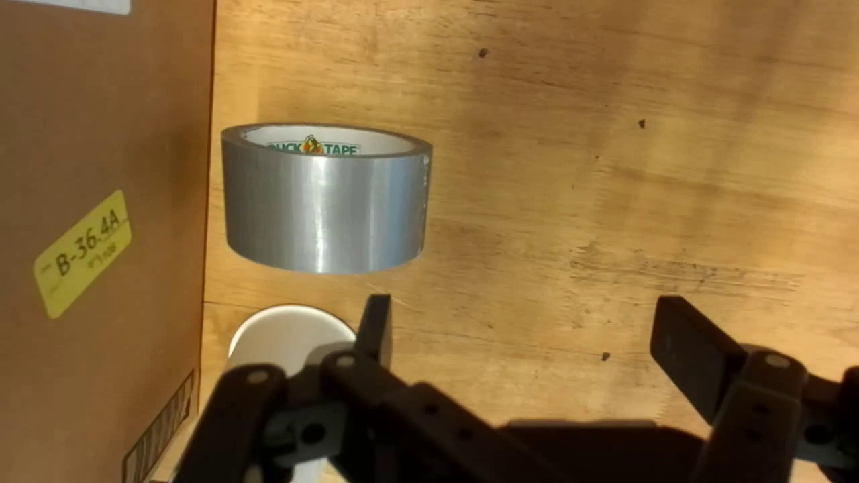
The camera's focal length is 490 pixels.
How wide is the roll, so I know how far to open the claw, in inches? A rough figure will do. about 3 inches
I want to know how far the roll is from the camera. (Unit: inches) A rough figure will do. about 7 inches
